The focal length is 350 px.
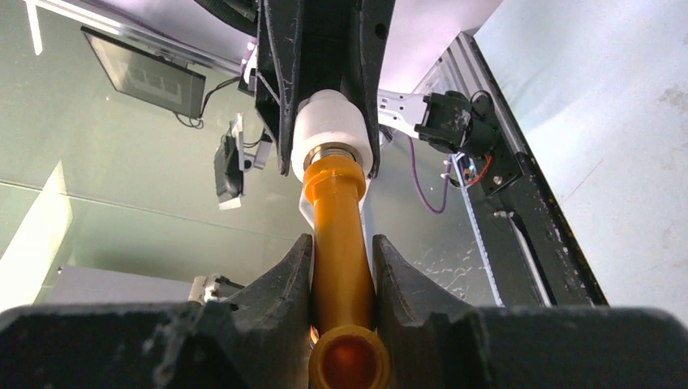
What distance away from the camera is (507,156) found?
1.860ft

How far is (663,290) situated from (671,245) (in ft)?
0.16

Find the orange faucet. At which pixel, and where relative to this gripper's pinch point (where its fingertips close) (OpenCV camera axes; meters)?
(339, 212), offset (-0.002, -0.011, -0.019)

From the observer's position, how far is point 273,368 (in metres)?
0.06

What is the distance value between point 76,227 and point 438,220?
65.79 inches

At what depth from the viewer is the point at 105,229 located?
1.61 m

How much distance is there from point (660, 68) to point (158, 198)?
1647mm

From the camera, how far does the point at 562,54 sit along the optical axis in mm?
529

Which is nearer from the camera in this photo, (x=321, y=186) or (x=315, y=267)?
(x=315, y=267)

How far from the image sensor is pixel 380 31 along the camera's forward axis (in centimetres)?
19.3

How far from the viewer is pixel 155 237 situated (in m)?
1.69

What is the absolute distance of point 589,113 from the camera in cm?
46.9

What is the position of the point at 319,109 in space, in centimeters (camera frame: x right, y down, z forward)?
(-1.3, -4.1, 16.8)

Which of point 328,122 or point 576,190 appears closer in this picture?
point 328,122

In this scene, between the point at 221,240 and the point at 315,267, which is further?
the point at 221,240

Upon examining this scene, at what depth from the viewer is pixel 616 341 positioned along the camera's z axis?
3.1cm

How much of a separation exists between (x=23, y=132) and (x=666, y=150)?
68.36 inches

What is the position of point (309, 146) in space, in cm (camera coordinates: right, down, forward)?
(-1.7, -2.2, 15.5)
